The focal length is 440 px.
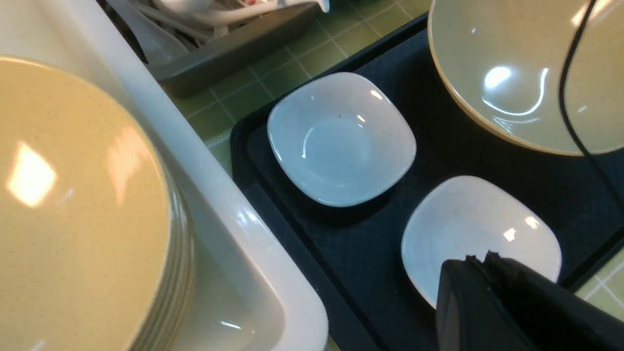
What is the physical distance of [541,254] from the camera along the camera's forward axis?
38.2 cm

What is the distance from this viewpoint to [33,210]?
0.291 meters

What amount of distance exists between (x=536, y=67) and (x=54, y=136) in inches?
17.97

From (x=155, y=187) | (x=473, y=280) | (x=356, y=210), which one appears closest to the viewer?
(x=473, y=280)

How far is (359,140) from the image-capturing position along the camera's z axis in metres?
0.433

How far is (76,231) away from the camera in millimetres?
284

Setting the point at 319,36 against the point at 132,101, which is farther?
the point at 319,36

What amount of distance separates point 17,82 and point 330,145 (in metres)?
0.254

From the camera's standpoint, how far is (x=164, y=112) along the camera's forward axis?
0.282 metres

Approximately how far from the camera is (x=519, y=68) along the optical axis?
0.473 metres

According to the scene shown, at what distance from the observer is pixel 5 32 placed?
374mm

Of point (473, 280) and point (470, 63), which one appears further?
point (470, 63)

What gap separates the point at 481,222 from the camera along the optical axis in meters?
0.406

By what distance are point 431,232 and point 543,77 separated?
8.70 inches

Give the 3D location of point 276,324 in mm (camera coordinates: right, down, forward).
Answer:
(-21, 82, 251)

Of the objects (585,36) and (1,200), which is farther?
(585,36)

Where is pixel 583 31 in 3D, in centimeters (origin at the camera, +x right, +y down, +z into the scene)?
(27.7, -15.4, 45.5)

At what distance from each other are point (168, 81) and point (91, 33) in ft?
0.252

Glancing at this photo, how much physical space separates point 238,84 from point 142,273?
0.263m

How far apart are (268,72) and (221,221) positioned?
9.88 inches

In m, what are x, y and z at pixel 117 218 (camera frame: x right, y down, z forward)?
(-0.120, 0.023, 0.271)

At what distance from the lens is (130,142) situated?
0.259 metres

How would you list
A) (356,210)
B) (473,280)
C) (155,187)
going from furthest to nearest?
(356,210)
(155,187)
(473,280)
